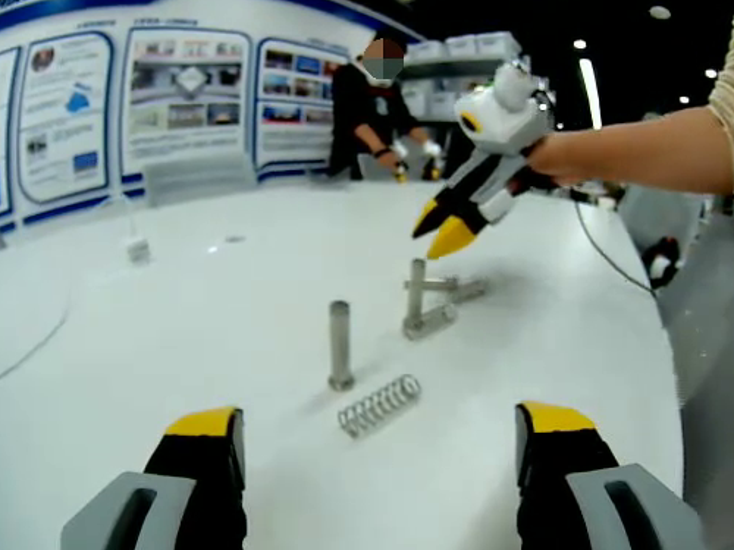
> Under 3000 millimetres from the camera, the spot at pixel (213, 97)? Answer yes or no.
Yes.
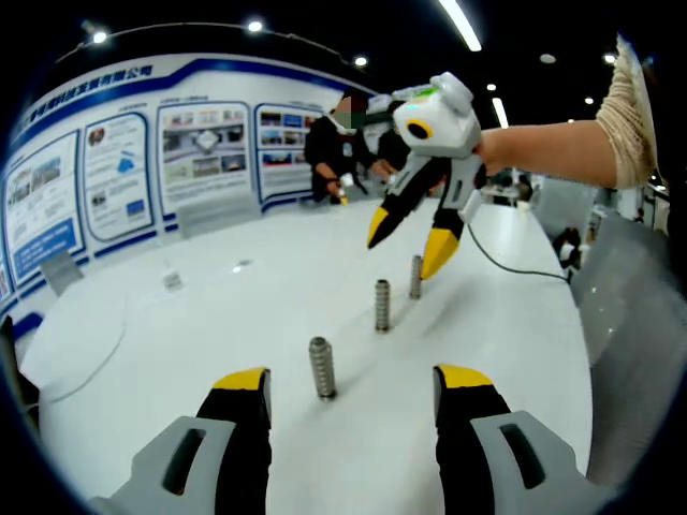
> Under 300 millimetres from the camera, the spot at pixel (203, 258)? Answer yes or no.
No.
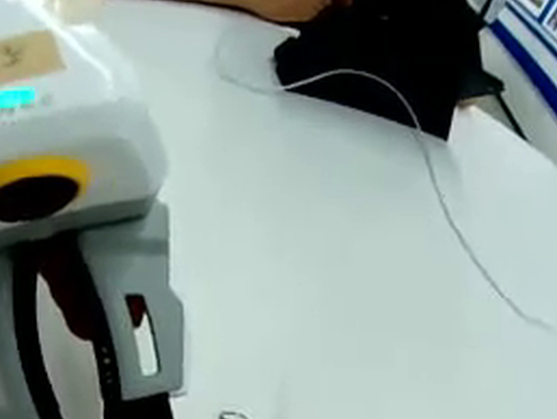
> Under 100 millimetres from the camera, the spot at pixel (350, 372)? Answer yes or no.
No.
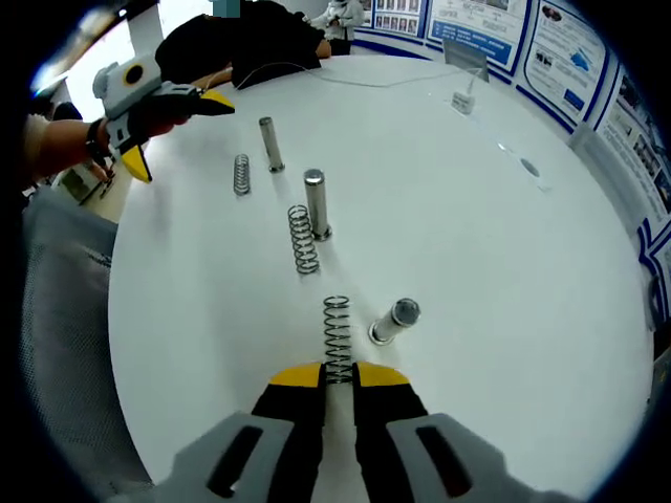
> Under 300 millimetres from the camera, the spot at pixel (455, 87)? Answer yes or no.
No.
